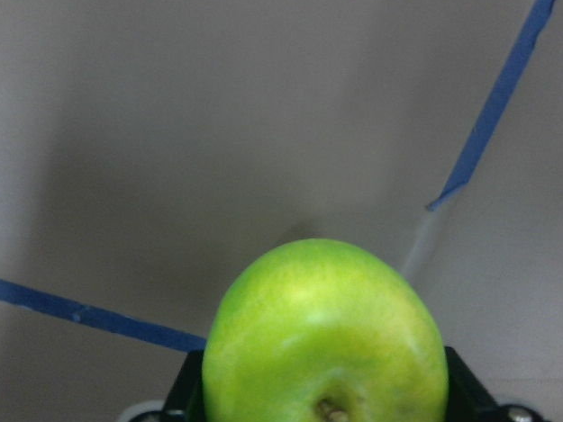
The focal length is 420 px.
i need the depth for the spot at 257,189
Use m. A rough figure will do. 0.18
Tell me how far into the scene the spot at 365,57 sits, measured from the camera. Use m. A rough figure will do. 0.18
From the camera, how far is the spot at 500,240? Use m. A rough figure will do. 0.20
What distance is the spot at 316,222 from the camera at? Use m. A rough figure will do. 0.19
